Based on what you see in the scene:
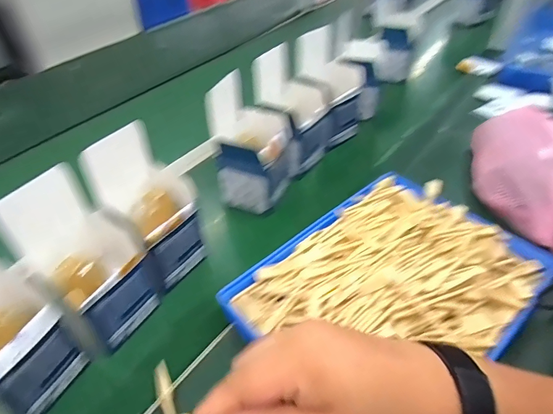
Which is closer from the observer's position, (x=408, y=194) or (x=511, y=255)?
(x=511, y=255)

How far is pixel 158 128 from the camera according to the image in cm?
142.1

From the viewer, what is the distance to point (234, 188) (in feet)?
1.856

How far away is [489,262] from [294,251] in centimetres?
22.7

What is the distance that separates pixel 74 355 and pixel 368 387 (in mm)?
315

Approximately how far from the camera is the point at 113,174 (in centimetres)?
42.1

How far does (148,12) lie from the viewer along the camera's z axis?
2.243m

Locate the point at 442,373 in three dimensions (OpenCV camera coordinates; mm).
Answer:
(95, 96, 228)

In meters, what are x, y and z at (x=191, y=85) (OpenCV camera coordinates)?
(-0.315, -0.448, 1.395)

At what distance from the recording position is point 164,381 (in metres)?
0.381

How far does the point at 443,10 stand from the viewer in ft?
3.869

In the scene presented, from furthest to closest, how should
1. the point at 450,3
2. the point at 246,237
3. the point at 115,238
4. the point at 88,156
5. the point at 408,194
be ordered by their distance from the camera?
the point at 450,3, the point at 246,237, the point at 408,194, the point at 115,238, the point at 88,156

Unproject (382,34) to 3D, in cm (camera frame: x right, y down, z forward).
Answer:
(22.4, -36.8, 83.6)

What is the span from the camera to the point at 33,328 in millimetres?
339

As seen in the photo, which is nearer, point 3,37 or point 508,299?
point 508,299

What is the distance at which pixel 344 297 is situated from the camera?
0.422m

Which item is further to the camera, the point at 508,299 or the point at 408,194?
the point at 408,194

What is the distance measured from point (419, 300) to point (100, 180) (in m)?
0.363

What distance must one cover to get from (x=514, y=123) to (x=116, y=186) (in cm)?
58.8

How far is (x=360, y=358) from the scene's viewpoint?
0.218m

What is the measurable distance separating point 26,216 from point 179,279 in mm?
202

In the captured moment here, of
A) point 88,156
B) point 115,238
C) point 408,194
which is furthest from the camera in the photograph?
point 408,194

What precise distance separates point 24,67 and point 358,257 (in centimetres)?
217.6
